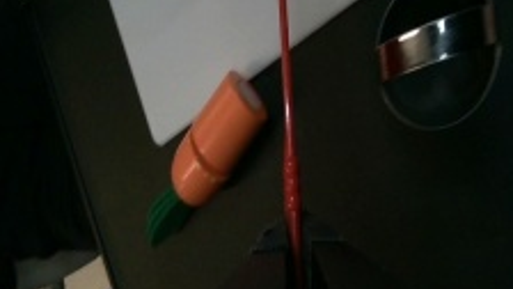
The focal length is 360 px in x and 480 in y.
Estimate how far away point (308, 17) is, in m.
0.22
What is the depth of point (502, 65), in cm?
18.2
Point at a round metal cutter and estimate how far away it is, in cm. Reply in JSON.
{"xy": [440, 49], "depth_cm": 13.4}
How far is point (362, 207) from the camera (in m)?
0.22
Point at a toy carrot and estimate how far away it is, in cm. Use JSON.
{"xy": [216, 143], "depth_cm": 23.2}
